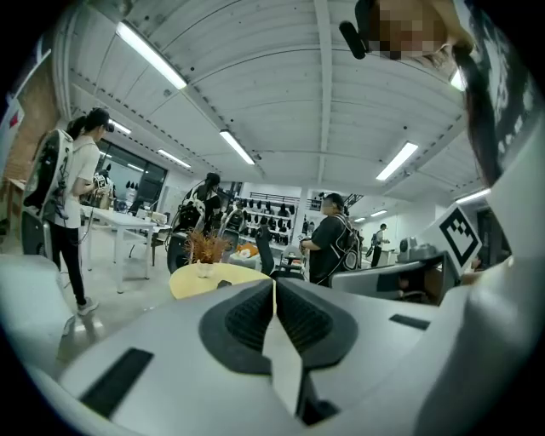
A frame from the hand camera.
Prompt: How far is the point at (235, 160) from the table at (208, 282) (meters)? Just the number.
Response: 3.95

Prompt: What's farther from the viewpoint: the point at (231, 106) or the table at (208, 282)?
Response: point at (231, 106)

Prompt: Which is closer: the point at (235, 160), the point at (193, 135)?
Response: point at (193, 135)

Prompt: Distance of the point at (337, 157) from the lens (meters)? Just the number.
Response: 2.56

Prompt: What's the z-distance of the point at (335, 180) from the camera (meters)? Just the number.
Response: 3.69

